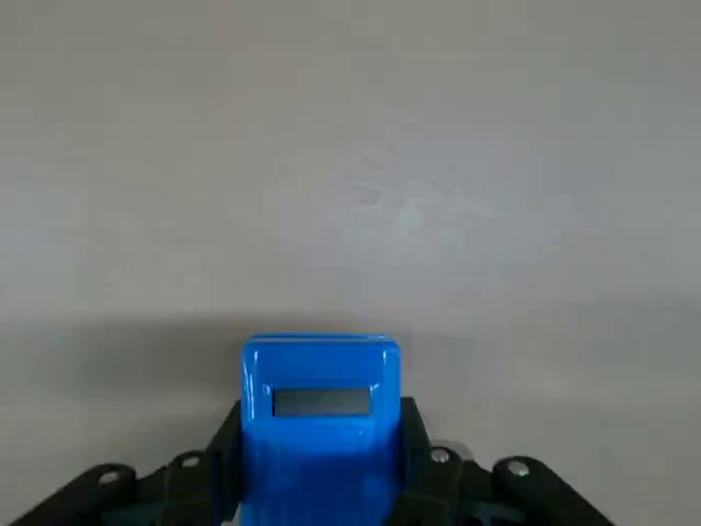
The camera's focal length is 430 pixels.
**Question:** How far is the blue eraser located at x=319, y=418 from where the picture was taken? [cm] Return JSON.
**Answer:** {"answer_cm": 12.9}

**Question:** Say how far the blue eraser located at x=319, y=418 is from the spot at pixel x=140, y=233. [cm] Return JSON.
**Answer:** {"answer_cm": 12.0}

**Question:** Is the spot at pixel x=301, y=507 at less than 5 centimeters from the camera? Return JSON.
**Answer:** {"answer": false}

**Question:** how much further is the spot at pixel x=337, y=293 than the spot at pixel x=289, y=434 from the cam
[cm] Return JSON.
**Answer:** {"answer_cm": 6.3}

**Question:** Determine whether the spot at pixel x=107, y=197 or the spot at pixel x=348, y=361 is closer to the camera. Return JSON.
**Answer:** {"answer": "spot at pixel x=348, y=361"}

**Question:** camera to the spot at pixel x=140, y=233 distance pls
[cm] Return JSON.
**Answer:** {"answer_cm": 18.9}

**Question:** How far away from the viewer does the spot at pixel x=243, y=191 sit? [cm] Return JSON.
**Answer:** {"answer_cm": 19.2}

